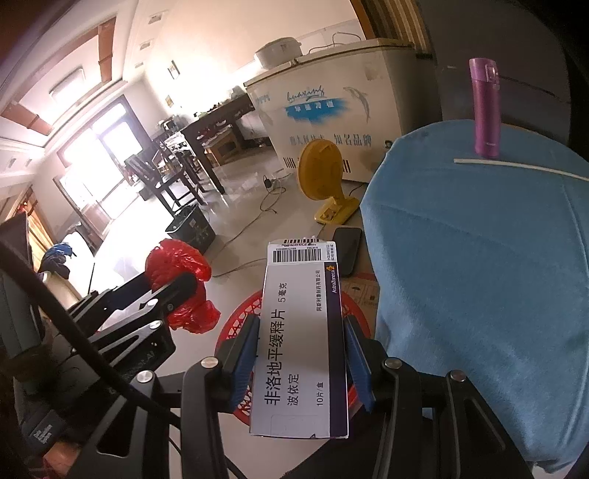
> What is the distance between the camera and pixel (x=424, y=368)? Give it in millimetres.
That's 164mm.
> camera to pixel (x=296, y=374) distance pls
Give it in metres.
I'd estimate 0.097m.
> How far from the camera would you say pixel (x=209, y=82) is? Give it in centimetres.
It's about 235.1cm away.
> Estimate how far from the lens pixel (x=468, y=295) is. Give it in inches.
I'd say 7.3in.
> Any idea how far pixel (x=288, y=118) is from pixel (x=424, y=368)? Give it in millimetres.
It's about 1499mm.
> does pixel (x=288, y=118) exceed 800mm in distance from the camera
yes
